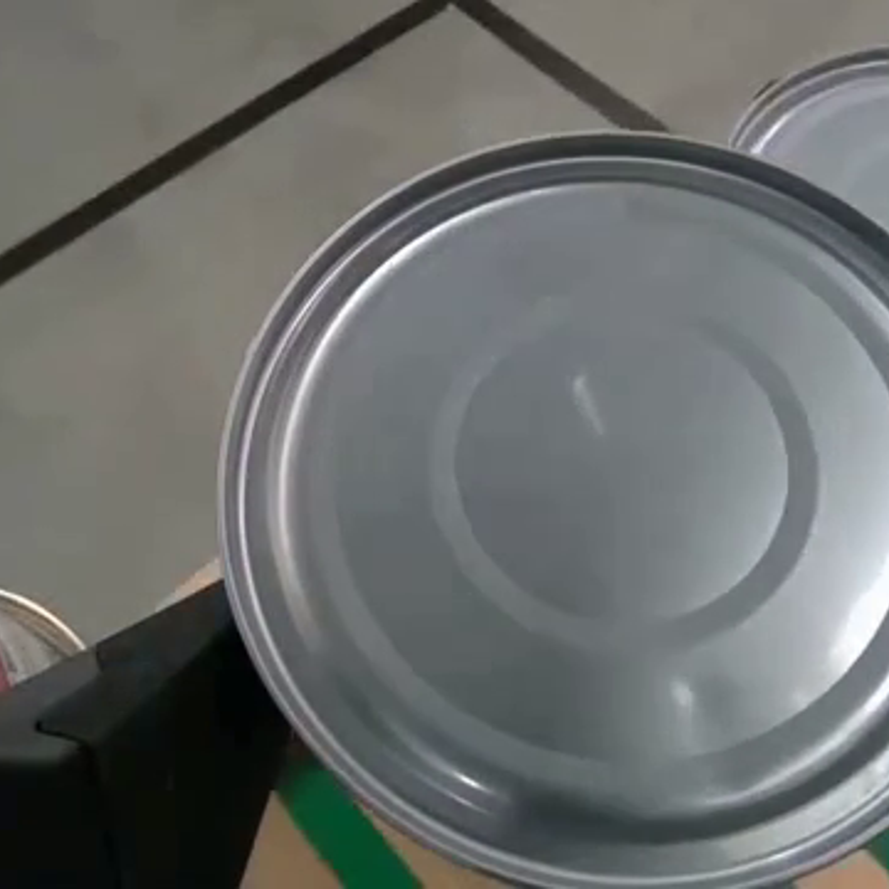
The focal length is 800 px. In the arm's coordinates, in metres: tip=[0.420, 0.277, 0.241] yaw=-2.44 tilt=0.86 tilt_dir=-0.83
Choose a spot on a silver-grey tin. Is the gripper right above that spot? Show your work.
Silver-grey tin: pixel (633, 544)
Where the gripper would land: (610, 591)
Offset right in the image ≈ 0.002 m
Offset up in the image ≈ -0.006 m (as if seen from straight overhead; perspective puts the point's pixel above the landing spot)
Image right, in the arm's axes = (cos(yaw), sin(yaw)) = (cos(-2.44), sin(-2.44)) = (-0.764, -0.645)
Image up, in the arm's axes = (-sin(yaw), cos(yaw)) = (0.645, -0.764)
Move = offset right · image right + offset up · image up = 0.002 · (-0.764, -0.645) + (-0.006) · (0.645, -0.764) = (-0.005, 0.003) m
Goal = tip + move = (0.420, 0.277) + (-0.005, 0.003) = (0.415, 0.280) m
Distance to move = √((-0.005)² + 0.003²) = 0.006 m
Lined up (within 0.02 m)? 0.006 < 0.02, so yes
